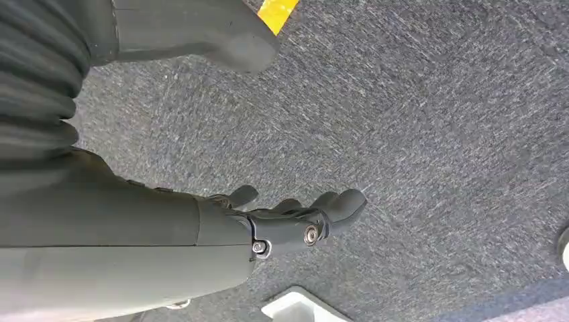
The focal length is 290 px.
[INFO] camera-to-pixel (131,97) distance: 791 millimetres
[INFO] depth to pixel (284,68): 649 millimetres
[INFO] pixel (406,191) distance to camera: 748 millimetres
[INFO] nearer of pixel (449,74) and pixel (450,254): pixel (449,74)
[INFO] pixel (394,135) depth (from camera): 673 millimetres
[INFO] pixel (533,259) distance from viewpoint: 768 millimetres
